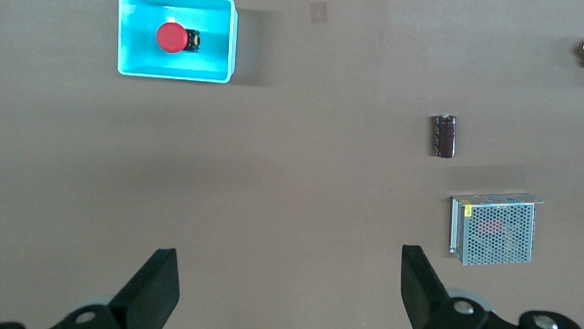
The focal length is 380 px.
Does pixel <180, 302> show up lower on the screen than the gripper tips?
Yes.
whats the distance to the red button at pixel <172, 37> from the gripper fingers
The gap is 389 millimeters.
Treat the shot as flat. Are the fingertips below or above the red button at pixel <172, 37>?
In the shot, the fingertips are below the red button at pixel <172, 37>.
